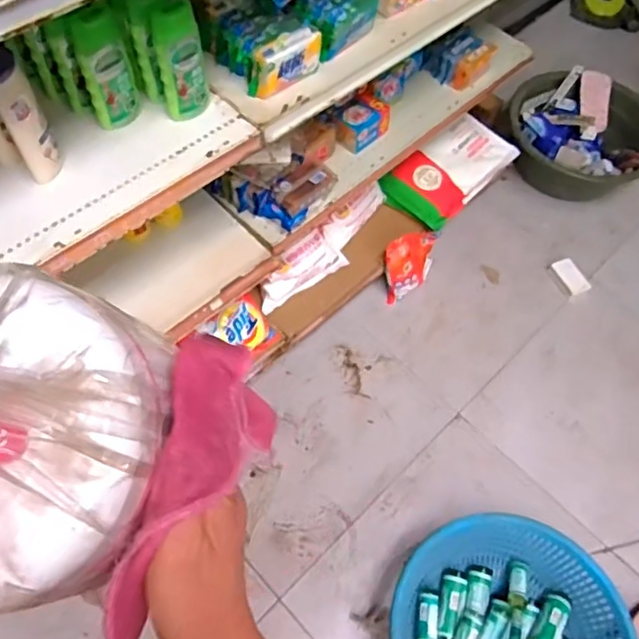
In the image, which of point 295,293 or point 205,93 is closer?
point 205,93

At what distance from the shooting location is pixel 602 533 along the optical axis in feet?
4.231

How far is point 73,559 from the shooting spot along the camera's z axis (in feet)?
0.834

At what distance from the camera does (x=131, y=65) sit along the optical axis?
2.710 feet

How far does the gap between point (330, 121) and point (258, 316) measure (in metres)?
0.439

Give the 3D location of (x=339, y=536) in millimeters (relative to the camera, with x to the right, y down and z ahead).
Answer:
(43, 461, 1249)

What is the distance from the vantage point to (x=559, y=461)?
1373 millimetres

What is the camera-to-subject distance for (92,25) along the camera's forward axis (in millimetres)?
739

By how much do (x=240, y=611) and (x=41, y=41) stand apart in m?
0.802

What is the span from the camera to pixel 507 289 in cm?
155.8

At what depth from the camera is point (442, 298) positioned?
156.3 cm

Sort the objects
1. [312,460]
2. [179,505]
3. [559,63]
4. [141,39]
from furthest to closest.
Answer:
[559,63]
[312,460]
[141,39]
[179,505]

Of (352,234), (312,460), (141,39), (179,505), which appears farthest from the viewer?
(352,234)

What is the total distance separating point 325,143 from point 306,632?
3.203 feet

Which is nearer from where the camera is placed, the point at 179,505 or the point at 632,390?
the point at 179,505

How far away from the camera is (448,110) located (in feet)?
4.290

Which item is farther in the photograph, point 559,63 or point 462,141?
point 559,63

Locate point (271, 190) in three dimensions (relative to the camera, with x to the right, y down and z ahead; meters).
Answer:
(-0.090, -0.243, 1.111)

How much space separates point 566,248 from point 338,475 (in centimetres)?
86.1

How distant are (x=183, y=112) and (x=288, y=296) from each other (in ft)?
2.044

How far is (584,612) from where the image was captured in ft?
3.765

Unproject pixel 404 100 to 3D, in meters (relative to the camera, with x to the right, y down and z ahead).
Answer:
(0.188, -0.483, 1.301)

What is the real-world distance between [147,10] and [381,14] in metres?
0.415
